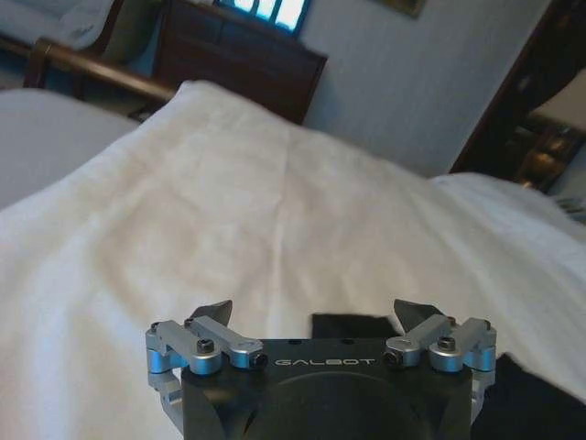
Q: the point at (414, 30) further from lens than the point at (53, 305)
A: Yes
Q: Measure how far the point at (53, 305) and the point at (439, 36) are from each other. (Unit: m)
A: 3.44 m
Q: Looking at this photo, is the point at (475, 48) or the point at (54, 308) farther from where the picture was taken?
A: The point at (475, 48)
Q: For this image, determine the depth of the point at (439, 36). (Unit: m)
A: 2.97 m
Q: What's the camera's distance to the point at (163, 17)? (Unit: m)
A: 2.40 m
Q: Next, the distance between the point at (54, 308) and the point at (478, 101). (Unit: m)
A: 3.66 m
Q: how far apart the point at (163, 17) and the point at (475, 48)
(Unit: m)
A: 2.48 m
